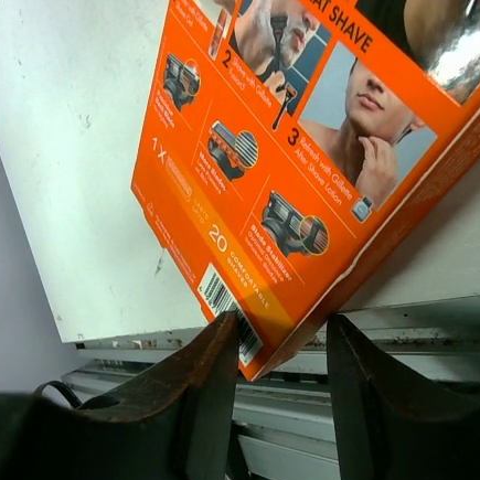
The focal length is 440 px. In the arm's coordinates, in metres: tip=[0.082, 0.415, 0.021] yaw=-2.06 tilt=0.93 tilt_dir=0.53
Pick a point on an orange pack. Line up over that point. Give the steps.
Orange pack: at (308, 127)
Going straight down, the gripper lands at: (277, 318)
Gap right in the picture ≈ 0.019 m
Gap up in the picture ≈ 0.066 m
Picture right, in the arm's axes = (cos(yaw), sin(yaw)) = (cos(-2.06), sin(-2.06)) = (-0.470, -0.883)
Picture up, in the arm's axes = (-sin(yaw), cos(yaw)) = (0.883, -0.470)
Move = gap right × picture right + gap up × picture up = 0.019 × (-0.470, -0.883) + 0.066 × (0.883, -0.470) = (0.049, -0.048) m
Target = tip + move = (0.082, 0.415) + (0.049, -0.048) = (0.131, 0.367) m
Length of the move = √(0.049² + (-0.048)²) = 0.069 m
Lined up to begin with (within 0.02 m)? 0.069 ≥ 0.02, so no
